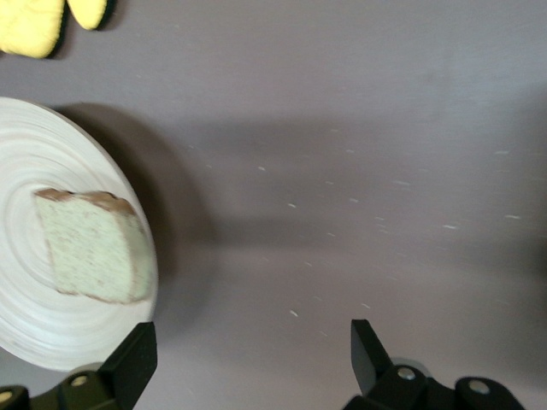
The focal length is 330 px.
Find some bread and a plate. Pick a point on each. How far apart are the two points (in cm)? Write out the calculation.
Bread: at (101, 252), depth ≈ 31.3 cm
Plate: at (55, 330), depth ≈ 42.3 cm
Gap in the image plane ≈ 16.6 cm
Depth gap = 42.3 − 31.3 = 11.0 cm
Total distance = √(gap in the image plane² + depth gap²) = √(16.6² + 11.0²) = 19.9 cm
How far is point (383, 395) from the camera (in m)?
0.093
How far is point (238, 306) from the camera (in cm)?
36.1
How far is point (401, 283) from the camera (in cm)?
30.7
